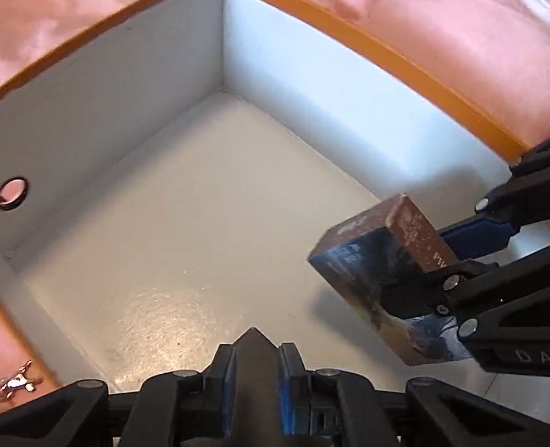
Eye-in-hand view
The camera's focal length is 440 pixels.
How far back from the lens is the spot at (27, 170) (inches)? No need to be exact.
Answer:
Approximately 9 in.
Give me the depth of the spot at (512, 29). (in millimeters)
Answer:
287 mm or so.
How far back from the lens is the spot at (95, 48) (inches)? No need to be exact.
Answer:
Close to 8 in.
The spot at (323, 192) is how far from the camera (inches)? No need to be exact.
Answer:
The spot at (323, 192) sits about 12 in away.
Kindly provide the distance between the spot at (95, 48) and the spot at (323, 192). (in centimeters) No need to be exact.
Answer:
That's roughly 18 cm.
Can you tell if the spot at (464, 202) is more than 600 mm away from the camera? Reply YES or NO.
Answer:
NO
